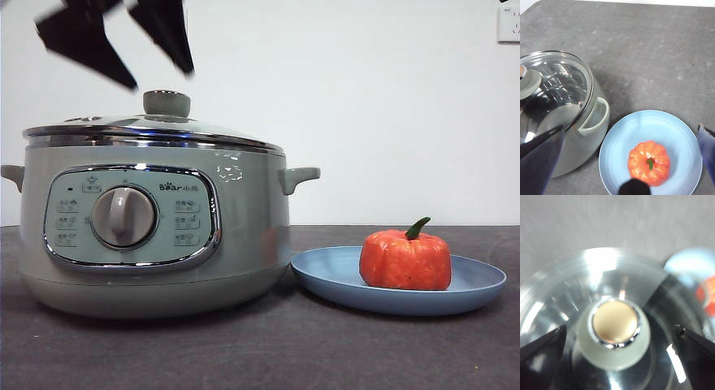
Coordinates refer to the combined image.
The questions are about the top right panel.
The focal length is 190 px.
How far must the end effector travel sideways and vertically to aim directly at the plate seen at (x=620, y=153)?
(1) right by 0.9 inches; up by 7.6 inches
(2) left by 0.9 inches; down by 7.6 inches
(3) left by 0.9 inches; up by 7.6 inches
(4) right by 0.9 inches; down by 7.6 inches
2
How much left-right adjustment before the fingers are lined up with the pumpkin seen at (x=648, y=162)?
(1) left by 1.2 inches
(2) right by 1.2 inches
2
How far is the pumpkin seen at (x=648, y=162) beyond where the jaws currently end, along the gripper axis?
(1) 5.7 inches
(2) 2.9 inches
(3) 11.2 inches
1
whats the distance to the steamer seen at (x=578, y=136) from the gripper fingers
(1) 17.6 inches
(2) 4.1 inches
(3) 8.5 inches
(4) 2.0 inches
3
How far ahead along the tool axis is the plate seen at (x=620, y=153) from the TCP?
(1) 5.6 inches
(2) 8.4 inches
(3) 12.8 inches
2
